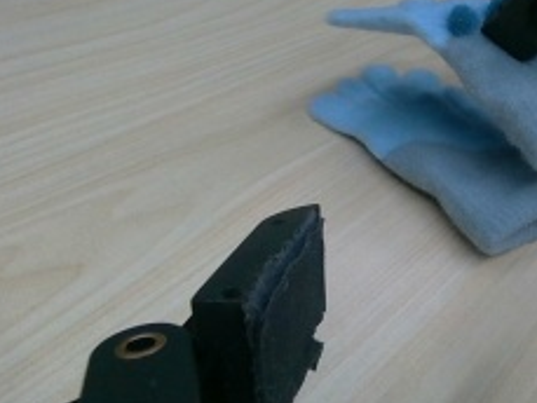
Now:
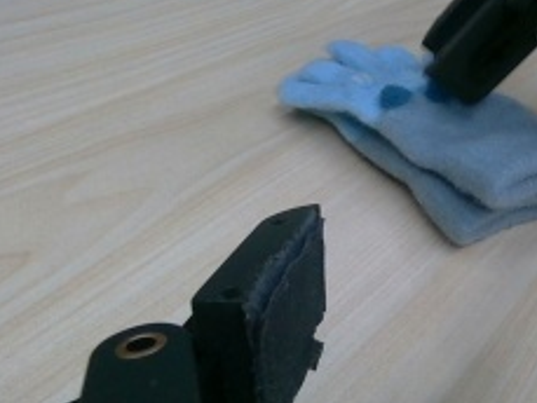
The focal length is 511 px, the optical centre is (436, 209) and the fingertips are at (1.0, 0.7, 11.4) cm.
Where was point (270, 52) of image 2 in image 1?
[302, 72]
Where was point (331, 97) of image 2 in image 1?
[361, 113]
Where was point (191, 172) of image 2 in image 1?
[229, 188]
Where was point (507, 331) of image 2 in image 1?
[533, 342]
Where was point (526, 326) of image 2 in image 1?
out of view
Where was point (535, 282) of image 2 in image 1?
out of view
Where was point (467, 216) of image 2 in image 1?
[496, 225]
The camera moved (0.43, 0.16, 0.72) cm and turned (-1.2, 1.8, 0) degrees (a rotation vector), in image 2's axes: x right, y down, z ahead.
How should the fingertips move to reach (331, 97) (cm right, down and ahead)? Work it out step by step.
In image 1: (361, 113)
Lens distortion: small
Corrected for the turn = (361, 113) rotated by (1.2, -1.8, 0) degrees = (344, 101)
Disparity in x = 344 - 331 = 13 px
Pixels from centre = 344 - 436 = -92 px
Depth = (focal length * move right - pixels from centre * move ahead) / disparity = (511 * 0.43 - (-92) * 0.72) / 13 = (219.73 - (-66.24)) / 13 = 285.97 / 13 = 22.0 cm
Right of the camera = (x - centre x) * depth / focal length = (331 - 436) * 22.0 / 511 = -4.5 cm
Down from the camera = (y - centre y) * depth / focal length = (97 - 209) * 22.0 / 511 = -4.8 cm
Offset = (right, down, depth) - fingertips = (-4.5, -4.8, 22.0) - (1.0, 0.7, 11.4) = (-5.5, -5.5, 10.6) cm
Between the fingers? no
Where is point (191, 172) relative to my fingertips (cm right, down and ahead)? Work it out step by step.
In image 1: (229, 188)
Lens distortion: small, but the point shifts too little to triangulate reliably
Estimated depth: about 19.6 cm
Right of the camera = (x - centre x) * depth / focal length = (191 - 436) * 19.6 / 511 = -9.4 cm
Down from the camera = (y - centre y) * depth / focal length = (172 - 209) * 19.6 / 511 = -1.4 cm
Offset = (right, down, depth) - fingertips = (-9.4, -1.4, 19.6) - (1.0, 0.7, 11.4) = (-10.4, -2.1, 8.2) cm
Between the fingers? no
